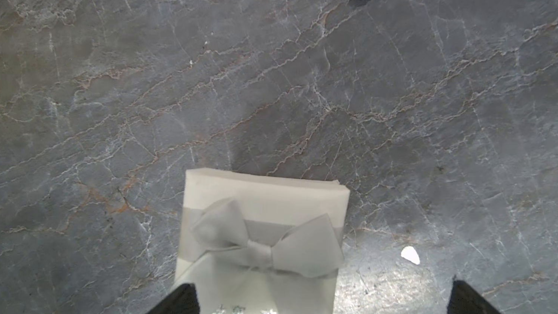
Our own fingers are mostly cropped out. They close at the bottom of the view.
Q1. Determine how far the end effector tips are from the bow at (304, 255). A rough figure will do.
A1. Roughly 0.02 metres

